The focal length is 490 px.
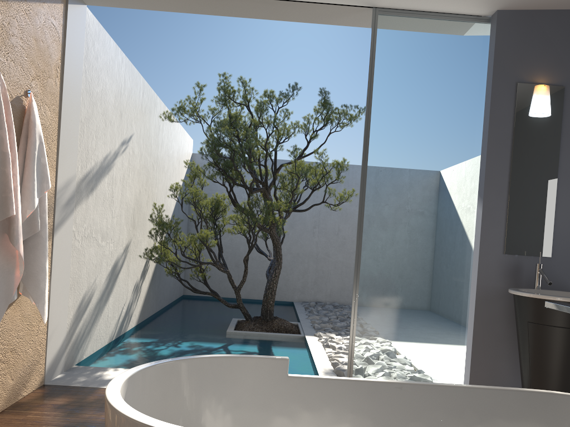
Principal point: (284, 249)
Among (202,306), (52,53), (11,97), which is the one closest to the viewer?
(11,97)

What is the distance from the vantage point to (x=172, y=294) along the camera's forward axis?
8.44m

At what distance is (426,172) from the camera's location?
3751 mm

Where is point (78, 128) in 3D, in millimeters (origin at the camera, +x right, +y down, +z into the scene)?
(-1675, -980, 3999)

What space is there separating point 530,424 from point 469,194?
2.08 meters

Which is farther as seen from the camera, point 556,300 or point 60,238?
point 60,238

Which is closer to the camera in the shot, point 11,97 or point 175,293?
point 11,97

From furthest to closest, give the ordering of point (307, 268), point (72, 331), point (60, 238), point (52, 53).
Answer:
point (307, 268), point (72, 331), point (60, 238), point (52, 53)

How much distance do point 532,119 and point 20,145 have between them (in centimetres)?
355

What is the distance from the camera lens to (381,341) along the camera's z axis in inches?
148

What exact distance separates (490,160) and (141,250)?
14.0ft

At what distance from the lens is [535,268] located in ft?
12.1

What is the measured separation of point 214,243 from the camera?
596 cm

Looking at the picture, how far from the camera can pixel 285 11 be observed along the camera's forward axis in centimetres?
387

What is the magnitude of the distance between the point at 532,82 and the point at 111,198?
12.7 feet

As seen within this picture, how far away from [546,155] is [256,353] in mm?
3356

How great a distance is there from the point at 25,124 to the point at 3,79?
0.36 metres

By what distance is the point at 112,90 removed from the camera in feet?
15.6

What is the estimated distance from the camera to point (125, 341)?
5502 mm

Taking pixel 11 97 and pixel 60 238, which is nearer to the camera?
pixel 11 97

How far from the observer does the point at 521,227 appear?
3.65 metres

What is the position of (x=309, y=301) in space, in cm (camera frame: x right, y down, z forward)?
(48, 103, 964)

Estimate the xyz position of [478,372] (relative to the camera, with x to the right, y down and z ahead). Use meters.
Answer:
(1.45, 0.92, 3.68)
